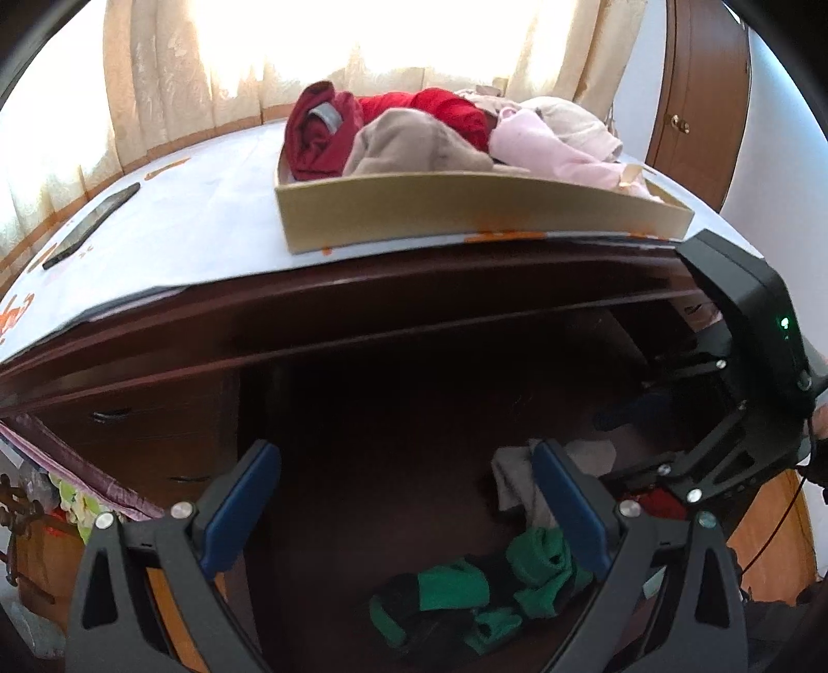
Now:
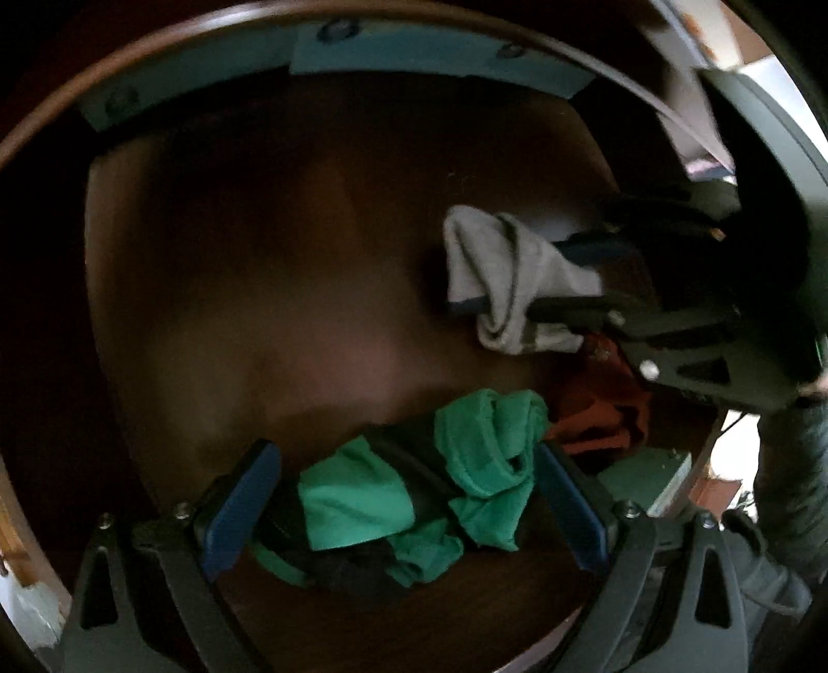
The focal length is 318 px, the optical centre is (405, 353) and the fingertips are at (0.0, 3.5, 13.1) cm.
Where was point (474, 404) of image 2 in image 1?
[531, 530]
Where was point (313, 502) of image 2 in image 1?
[425, 581]
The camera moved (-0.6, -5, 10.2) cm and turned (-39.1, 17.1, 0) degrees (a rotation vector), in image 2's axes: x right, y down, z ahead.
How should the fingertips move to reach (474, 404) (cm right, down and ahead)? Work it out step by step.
In image 1: (531, 530)
Lens distortion: too large to triangulate
Depth ≈ 13.2 cm
Right of the camera = (x - centre x) × depth / focal length = (474 - 405) × 13.2 / 318 = 2.9 cm
Down from the camera = (y - centre y) × depth / focal length = (404 - 353) × 13.2 / 318 = 2.1 cm
Offset = (right, down, depth) - fingertips = (2.9, 2.1, 13.2) - (0.0, 3.5, 13.1) = (2.9, -1.4, 0.1) cm
If I closed now, would that point be between the fingertips? maybe
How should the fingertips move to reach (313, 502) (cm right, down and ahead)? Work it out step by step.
In image 1: (425, 581)
Lens distortion: too large to triangulate
Depth ≈ 11.3 cm
Right of the camera ≈ -3.7 cm
Down from the camera ≈ 5.9 cm
Offset = (right, down, depth) - fingertips = (-3.7, 5.9, 11.3) - (0.0, 3.5, 13.1) = (-3.7, 2.4, -1.8) cm
If I closed now, would that point be between the fingertips? no
